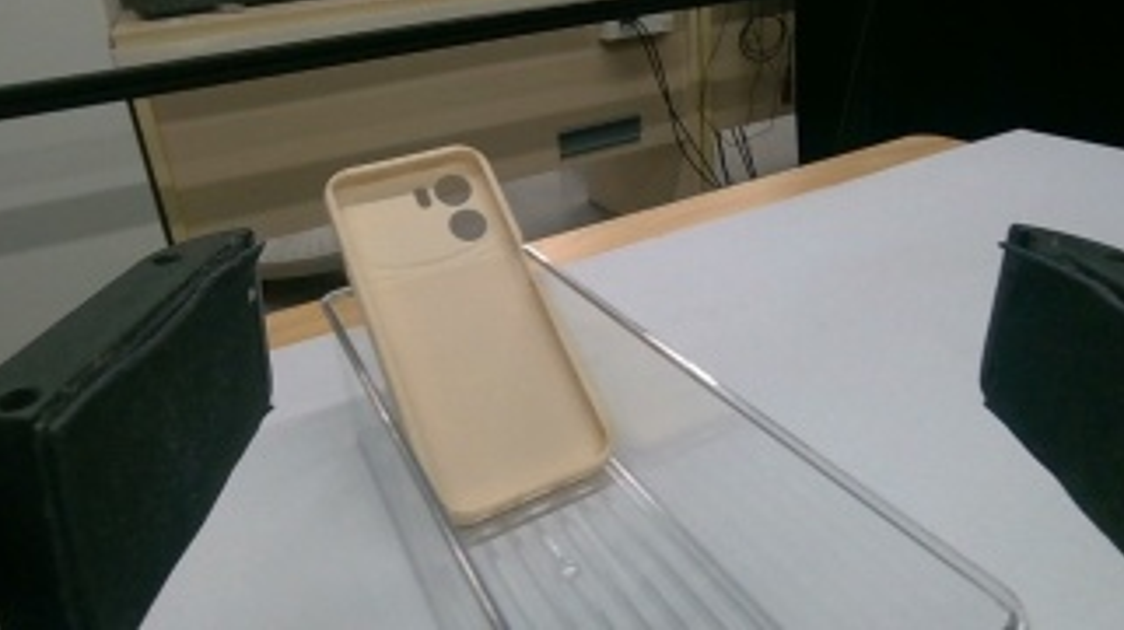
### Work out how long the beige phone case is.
That's around 168 millimeters.

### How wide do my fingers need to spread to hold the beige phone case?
That'd be about 77 millimeters.

